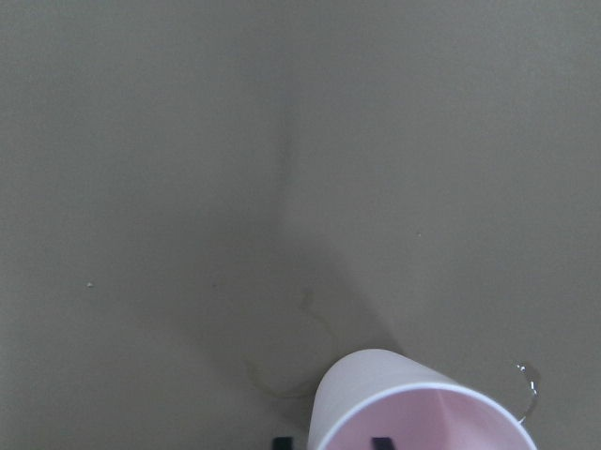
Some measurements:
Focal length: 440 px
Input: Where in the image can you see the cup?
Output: x=377, y=394
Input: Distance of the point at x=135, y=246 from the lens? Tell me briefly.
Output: Close to 20.8 centimetres.
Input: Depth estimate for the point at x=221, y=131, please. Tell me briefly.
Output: Around 21.1 centimetres.
